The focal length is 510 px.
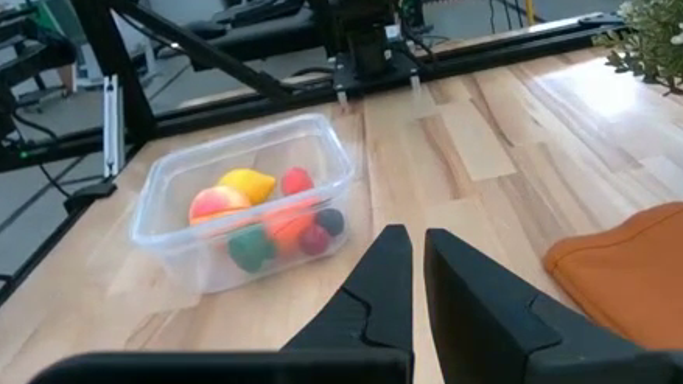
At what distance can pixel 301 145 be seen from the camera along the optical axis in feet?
1.675

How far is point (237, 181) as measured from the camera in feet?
1.542

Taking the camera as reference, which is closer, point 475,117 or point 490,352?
point 490,352

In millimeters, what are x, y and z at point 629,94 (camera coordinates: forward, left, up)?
(539, -319, 108)

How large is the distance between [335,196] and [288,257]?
0.067 m

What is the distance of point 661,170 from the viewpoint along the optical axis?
40.3 cm

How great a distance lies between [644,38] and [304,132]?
301 mm

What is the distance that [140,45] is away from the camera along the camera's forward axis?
76.4 cm

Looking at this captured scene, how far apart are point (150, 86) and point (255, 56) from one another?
0.294 m

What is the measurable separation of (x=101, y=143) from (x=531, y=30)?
0.708 metres

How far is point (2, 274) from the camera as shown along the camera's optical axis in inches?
19.29

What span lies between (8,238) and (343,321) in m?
0.644

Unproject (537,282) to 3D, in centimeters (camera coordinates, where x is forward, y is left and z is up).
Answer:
(32.6, -12.8, -5.8)

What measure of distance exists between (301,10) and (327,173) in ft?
2.362

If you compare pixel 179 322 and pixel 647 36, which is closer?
pixel 647 36

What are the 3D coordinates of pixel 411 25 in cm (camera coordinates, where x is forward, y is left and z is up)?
(77.9, -11.1, 26.3)

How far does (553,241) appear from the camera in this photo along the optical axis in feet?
1.178

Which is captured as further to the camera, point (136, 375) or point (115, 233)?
point (115, 233)

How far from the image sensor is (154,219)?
0.407 metres

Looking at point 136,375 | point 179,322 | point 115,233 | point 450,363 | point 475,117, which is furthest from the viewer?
point 475,117

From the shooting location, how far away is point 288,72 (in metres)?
0.957

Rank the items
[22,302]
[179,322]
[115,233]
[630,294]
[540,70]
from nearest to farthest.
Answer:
[630,294] → [179,322] → [22,302] → [115,233] → [540,70]

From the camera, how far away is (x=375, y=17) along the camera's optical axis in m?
0.685
